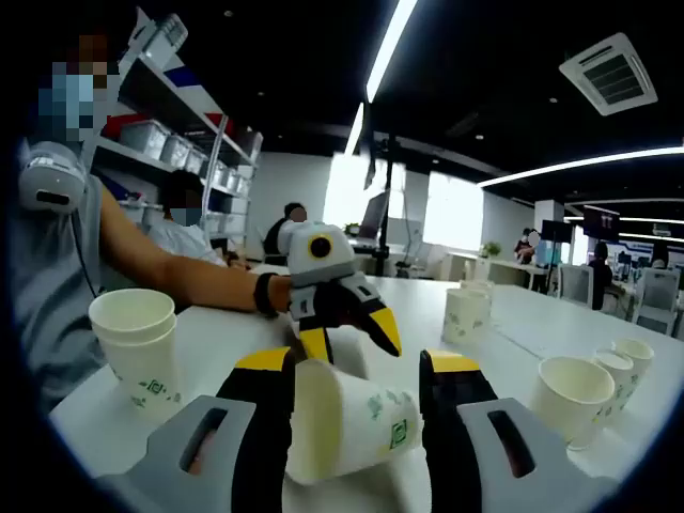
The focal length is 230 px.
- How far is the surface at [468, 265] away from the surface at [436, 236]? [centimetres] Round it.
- It's about 100 centimetres.
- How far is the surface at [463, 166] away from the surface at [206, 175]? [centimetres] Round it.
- It's about 485 centimetres.
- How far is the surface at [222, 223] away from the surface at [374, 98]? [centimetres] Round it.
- It's about 257 centimetres.
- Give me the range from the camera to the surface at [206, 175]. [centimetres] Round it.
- Around 185 centimetres.
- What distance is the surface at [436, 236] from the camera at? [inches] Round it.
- It's 188 inches away.
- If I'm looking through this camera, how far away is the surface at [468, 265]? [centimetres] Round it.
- 412 centimetres or so.
